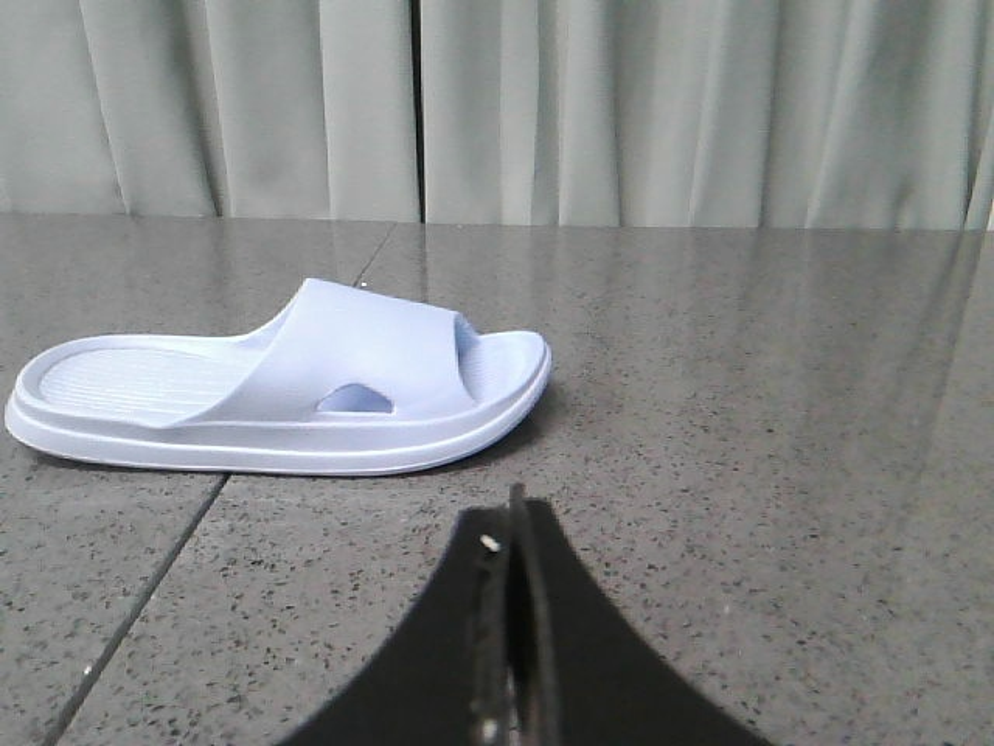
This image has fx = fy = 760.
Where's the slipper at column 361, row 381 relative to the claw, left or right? left
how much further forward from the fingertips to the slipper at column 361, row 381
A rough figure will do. 19cm
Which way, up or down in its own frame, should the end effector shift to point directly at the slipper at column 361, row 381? down
